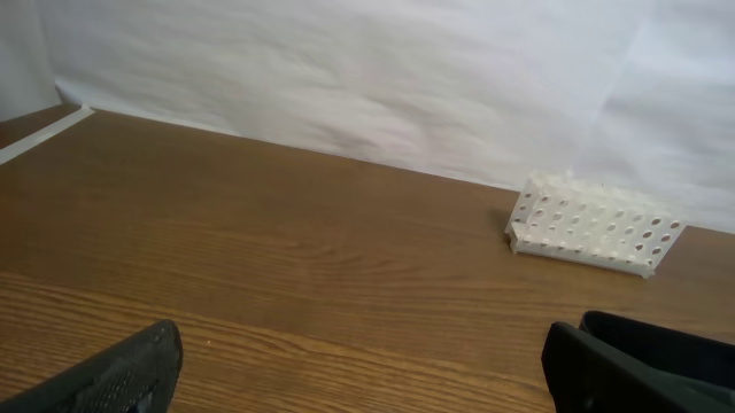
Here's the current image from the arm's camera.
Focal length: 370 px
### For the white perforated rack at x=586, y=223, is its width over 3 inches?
Yes.

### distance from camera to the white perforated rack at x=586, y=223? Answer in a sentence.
The white perforated rack at x=586, y=223 sits about 17.8 inches away.

